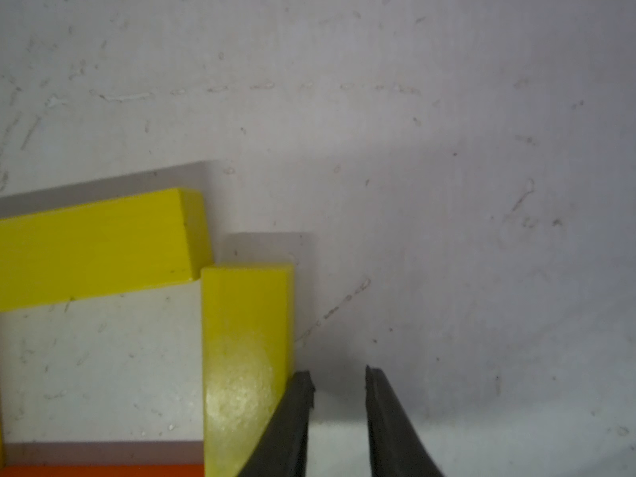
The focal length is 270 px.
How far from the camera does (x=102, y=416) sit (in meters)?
0.11

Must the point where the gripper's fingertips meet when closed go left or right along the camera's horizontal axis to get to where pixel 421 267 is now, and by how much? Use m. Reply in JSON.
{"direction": "right", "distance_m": 0.031}

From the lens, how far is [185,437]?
0.11m

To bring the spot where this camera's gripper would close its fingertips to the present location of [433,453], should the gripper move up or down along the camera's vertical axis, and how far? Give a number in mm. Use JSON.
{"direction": "down", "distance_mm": 27}

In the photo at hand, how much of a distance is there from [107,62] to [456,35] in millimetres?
130

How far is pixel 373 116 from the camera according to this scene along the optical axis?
95mm

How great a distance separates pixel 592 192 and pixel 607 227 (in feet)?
0.04

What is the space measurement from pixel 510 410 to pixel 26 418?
0.19m

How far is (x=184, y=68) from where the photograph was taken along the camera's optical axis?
102 millimetres

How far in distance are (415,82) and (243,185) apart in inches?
2.84

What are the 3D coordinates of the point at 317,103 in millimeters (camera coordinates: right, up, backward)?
(0, 46, -97)

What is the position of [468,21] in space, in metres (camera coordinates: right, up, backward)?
(0.054, 0.073, -0.091)

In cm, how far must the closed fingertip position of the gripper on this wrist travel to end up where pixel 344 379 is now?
0.8

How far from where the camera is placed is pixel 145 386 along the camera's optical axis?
4.32 inches

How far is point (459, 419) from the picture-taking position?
3.87 inches

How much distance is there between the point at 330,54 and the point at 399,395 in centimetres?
12.1

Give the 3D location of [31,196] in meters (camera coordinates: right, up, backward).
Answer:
(-0.109, 0.015, -0.110)

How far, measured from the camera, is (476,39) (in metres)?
0.09

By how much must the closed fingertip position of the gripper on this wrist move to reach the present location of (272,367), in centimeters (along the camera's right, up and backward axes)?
(-2.2, 1.0, 0.6)

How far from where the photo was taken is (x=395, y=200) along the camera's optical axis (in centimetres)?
9.7

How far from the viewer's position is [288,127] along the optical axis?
3.86 inches

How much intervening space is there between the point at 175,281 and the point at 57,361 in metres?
0.07
